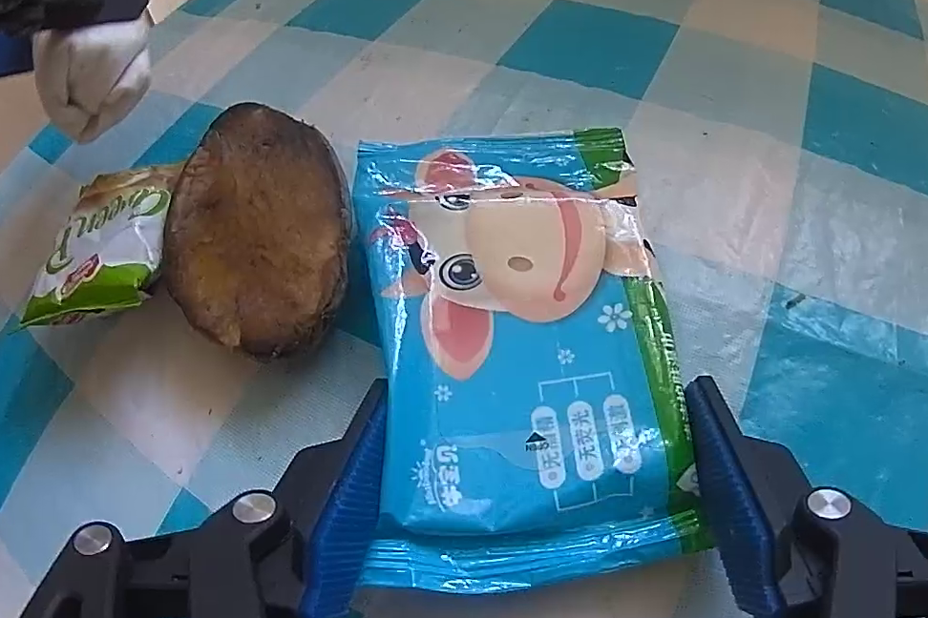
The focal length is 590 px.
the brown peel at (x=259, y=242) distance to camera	0.13 m.
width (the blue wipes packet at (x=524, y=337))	0.06 m.
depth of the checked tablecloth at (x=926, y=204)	0.16 m.
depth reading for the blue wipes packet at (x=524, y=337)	0.12 m.
